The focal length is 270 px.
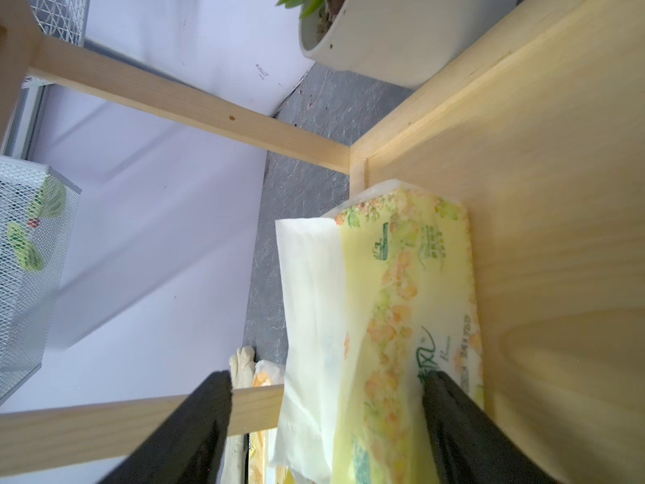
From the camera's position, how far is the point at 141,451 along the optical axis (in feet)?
0.212

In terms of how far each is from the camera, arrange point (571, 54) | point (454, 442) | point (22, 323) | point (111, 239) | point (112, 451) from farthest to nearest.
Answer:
point (111, 239), point (22, 323), point (112, 451), point (571, 54), point (454, 442)

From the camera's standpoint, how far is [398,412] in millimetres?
85

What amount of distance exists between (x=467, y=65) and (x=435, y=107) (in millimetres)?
21

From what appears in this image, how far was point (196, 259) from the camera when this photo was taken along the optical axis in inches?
20.92

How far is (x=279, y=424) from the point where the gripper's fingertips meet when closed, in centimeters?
6.9

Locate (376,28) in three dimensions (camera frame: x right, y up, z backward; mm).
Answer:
(25, 93, -125)

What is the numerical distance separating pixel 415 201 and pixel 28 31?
0.182 metres

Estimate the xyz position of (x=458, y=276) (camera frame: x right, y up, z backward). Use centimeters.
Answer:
(5.3, -1.2, -10.5)

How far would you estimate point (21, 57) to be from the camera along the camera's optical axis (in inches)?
4.70

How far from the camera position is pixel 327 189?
11.02 inches

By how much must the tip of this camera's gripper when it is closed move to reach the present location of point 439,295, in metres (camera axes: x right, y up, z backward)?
(0.041, 0.031, -0.001)

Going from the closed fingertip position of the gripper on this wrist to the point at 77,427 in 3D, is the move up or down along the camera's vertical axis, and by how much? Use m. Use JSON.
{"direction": "down", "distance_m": 0.025}

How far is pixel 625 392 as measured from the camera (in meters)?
0.075

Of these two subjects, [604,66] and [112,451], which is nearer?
[604,66]

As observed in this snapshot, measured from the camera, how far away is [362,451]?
87 millimetres

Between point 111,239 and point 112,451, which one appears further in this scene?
point 111,239

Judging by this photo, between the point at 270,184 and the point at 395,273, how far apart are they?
430 millimetres

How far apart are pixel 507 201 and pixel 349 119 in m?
0.186

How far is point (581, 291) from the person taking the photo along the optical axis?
0.084m

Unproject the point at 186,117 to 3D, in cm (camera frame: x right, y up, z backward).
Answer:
(-7.6, 6.4, -14.9)

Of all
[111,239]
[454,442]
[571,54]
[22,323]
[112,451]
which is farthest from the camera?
[111,239]

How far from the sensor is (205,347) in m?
0.532

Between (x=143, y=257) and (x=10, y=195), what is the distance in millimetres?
196

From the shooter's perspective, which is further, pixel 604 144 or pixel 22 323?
pixel 22 323

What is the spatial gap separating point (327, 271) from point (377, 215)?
40mm

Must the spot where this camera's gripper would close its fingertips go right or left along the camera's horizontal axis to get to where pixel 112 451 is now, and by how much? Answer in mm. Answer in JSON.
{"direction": "left", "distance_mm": 92}
